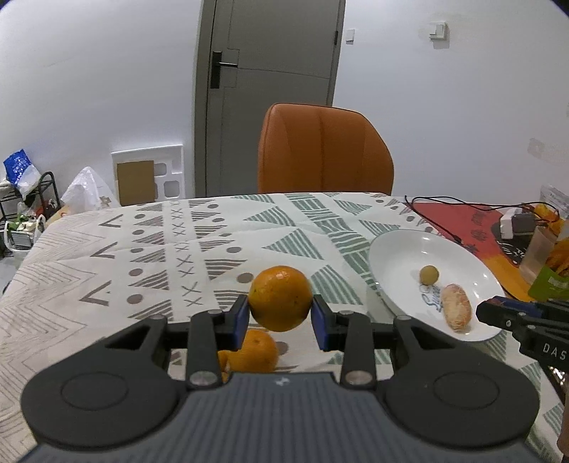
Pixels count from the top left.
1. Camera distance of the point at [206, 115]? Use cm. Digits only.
142.5
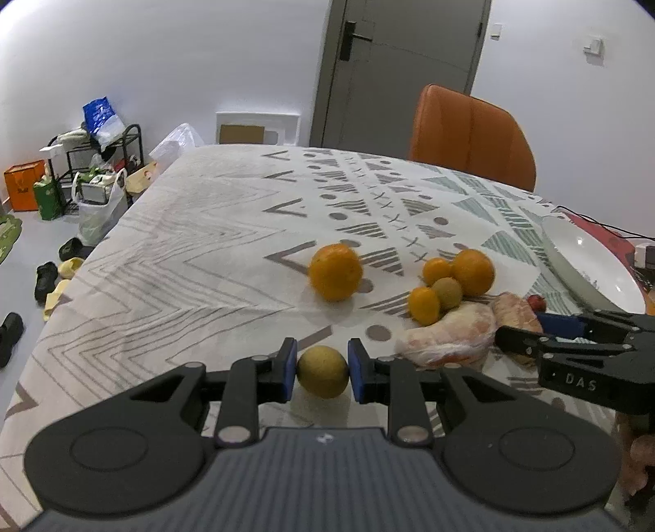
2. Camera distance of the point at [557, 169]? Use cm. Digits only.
92.1
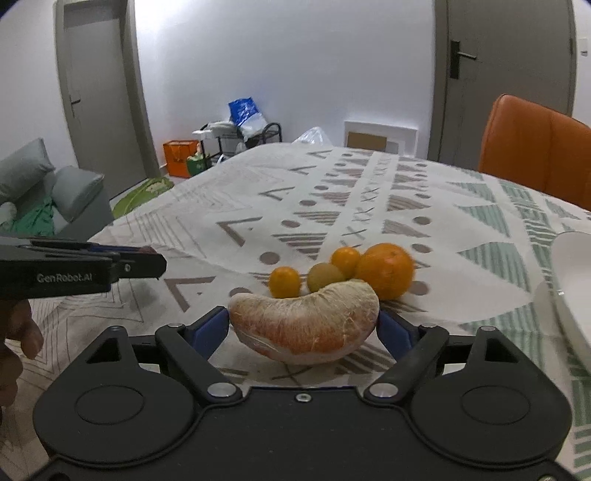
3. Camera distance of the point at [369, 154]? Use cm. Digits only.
45.5
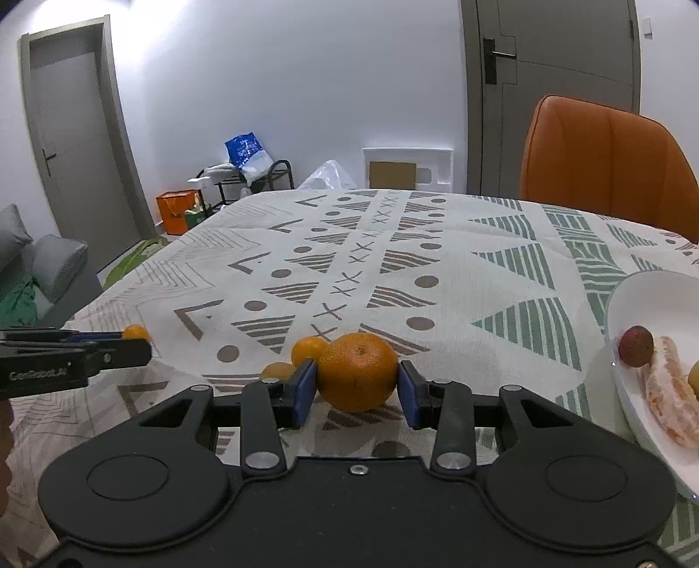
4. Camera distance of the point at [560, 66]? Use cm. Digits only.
101.5
